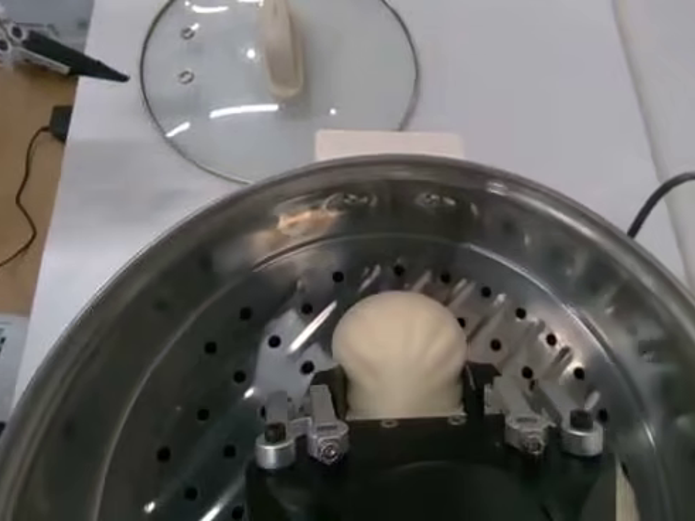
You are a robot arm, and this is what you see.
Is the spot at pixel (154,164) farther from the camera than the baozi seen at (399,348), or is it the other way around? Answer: The spot at pixel (154,164).
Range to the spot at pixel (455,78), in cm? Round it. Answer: About 49cm.
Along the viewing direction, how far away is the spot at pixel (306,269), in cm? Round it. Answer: About 26cm.
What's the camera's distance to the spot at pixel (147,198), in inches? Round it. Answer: About 18in from the camera.
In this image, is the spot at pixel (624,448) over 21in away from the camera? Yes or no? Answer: No
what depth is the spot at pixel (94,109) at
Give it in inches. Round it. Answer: Its depth is about 19in.
